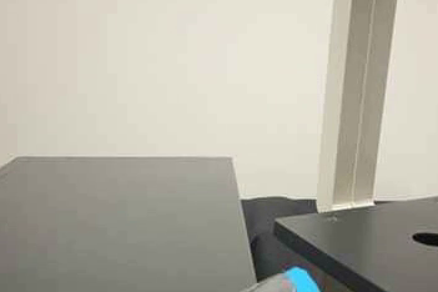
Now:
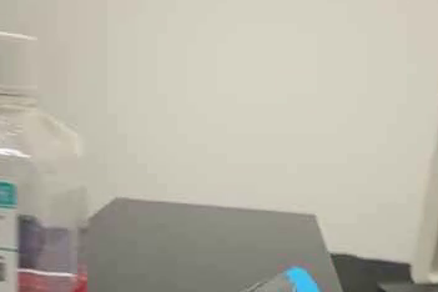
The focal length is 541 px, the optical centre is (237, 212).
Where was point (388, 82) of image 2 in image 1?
[304, 17]
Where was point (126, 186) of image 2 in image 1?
[42, 147]
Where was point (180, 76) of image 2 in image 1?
[85, 23]
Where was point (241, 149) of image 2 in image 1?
[160, 98]
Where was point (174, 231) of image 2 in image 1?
[76, 186]
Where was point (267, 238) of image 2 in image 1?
[177, 186]
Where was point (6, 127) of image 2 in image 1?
out of view
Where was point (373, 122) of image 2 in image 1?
[292, 61]
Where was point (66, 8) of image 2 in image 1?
out of view
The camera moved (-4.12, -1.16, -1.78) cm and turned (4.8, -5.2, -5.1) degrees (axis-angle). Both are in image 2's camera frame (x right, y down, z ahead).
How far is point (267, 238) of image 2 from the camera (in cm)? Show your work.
In image 1: (177, 186)
Lens distortion: small
Corrected for the turn = (177, 186) rotated by (-4.8, 5.2, 5.1) degrees = (227, 228)
Disparity in x = 227 - 267 = -40 px
Pixels from centre = 227 - 237 = -10 px
Depth = (focal length * move right - pixels from centre * move ahead) / disparity = (541 * (-4.12) - (-10) * (-1.78)) / (-40) = (-2228.92 - 17.8) / (-40) = -2246.72 / (-40) = 56.2 cm
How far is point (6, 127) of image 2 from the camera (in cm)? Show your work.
In image 1: out of view, so can't triangulate
Estimated depth: about 25.6 cm
